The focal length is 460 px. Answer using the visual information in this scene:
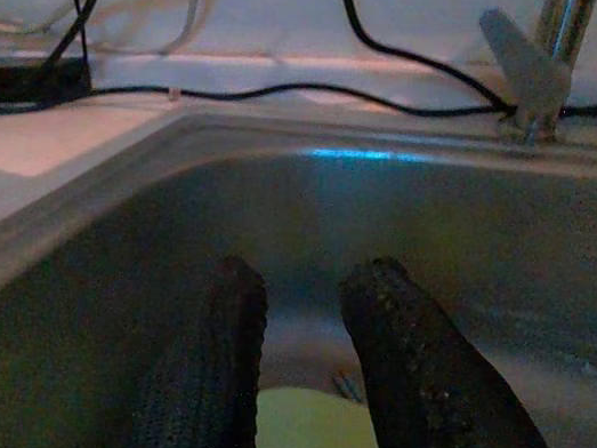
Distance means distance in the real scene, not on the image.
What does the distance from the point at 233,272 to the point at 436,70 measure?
304 millimetres

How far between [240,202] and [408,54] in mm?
152

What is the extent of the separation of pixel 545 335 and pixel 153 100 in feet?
1.19

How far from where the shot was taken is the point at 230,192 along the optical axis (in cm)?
30.4

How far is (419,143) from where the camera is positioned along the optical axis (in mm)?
312

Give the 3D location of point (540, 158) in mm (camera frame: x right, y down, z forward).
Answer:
(150, -41, 293)

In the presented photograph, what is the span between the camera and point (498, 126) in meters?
0.33

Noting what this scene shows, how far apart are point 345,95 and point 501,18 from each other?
0.13 meters

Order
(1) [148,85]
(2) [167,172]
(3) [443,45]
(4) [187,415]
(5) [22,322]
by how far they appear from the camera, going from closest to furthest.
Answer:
(4) [187,415] < (5) [22,322] < (2) [167,172] < (3) [443,45] < (1) [148,85]

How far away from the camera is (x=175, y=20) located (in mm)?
394

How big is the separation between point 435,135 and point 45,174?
255 millimetres

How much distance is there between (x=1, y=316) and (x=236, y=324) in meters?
0.16

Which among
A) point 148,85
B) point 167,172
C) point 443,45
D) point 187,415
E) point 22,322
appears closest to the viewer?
point 187,415

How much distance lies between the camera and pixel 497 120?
0.34m

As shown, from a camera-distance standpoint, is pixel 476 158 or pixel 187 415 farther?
pixel 476 158

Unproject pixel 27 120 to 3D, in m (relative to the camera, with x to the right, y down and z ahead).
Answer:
(-0.222, -0.085, 0.364)

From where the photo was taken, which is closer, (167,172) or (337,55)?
(167,172)

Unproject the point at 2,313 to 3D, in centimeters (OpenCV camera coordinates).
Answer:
(-12.4, 3.7, 18.3)

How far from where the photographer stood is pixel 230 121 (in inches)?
13.60

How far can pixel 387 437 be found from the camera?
71 millimetres

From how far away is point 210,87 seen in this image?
1.325 feet

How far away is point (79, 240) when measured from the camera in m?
0.22

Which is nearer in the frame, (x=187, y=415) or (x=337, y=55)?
(x=187, y=415)
